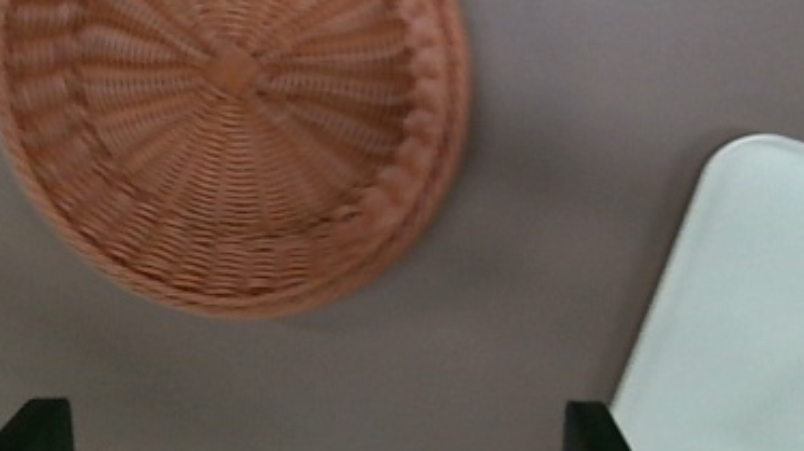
What move do the gripper fingers need, in their own frame, to reach the basket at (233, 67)? Reply in plain English.
Approximately 0.082 m to the left, 0.038 m up and 0.374 m forward.
How should I move, left or right, to get my gripper in line with the tray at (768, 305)? Tell me briefly.
right
How far does the camera sit from the tray? Tell me briefly.
I'd estimate 0.521 m.
